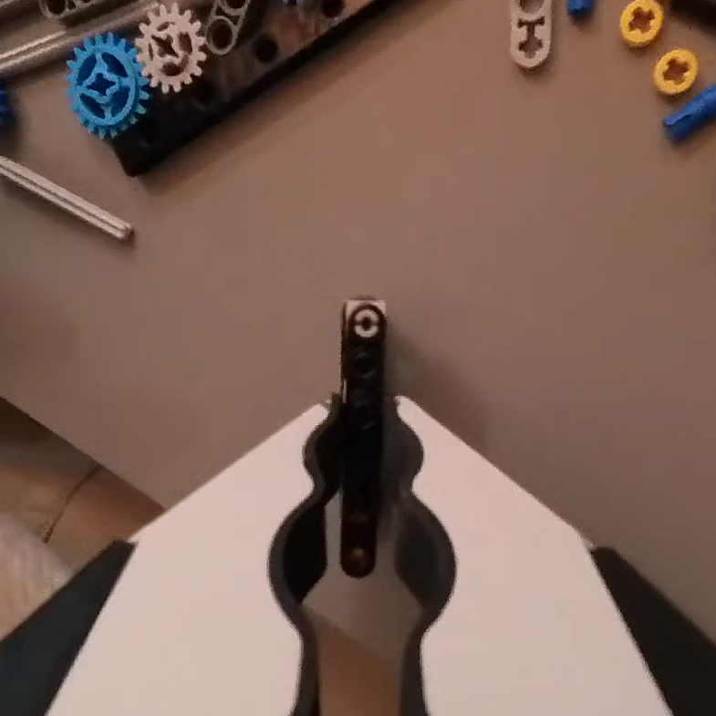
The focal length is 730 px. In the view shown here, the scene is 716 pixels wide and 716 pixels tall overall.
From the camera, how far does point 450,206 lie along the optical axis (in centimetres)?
16.7

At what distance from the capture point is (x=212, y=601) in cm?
8.2

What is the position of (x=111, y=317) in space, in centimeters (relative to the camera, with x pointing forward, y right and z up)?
(19.4, -6.3, 0.8)

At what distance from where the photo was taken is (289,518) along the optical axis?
0.316ft

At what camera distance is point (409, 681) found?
71 millimetres

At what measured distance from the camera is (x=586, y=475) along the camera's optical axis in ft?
0.544

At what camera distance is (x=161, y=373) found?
19.2cm

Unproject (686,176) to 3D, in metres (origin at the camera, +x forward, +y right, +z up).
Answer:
(0.154, 0.066, 0.034)

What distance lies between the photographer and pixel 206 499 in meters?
0.101

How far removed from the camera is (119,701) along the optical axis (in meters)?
0.069

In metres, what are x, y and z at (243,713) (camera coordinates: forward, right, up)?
(0.068, -0.011, -0.036)

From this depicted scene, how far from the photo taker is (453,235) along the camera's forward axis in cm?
16.8
